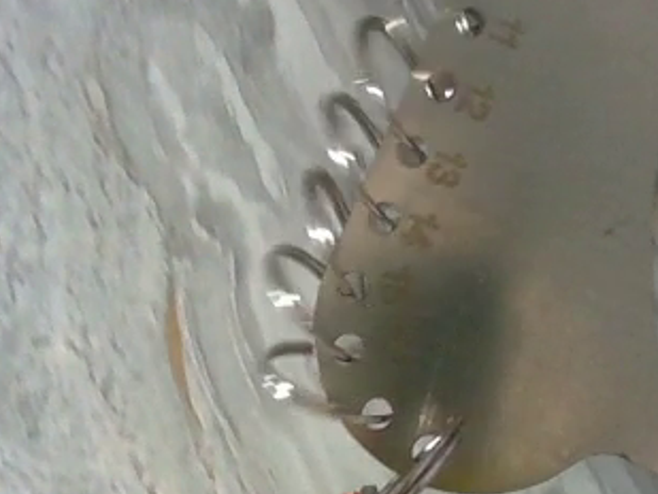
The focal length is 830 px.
estimated depth of the spot at pixel (510, 435)	11.9 centimeters
estimated depth of the spot at pixel (603, 194)	12.0 centimeters
estimated depth of the spot at pixel (220, 118)	13.9 centimeters
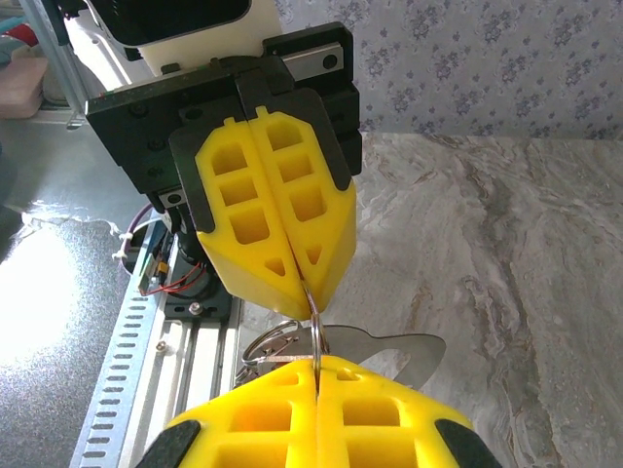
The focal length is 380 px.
estimated depth of the spot at pixel (413, 136)	65.3 centimeters
estimated depth of the spot at pixel (88, 214)	49.3 centimeters
estimated depth of the spot at pixel (128, 210)	50.1 centimeters
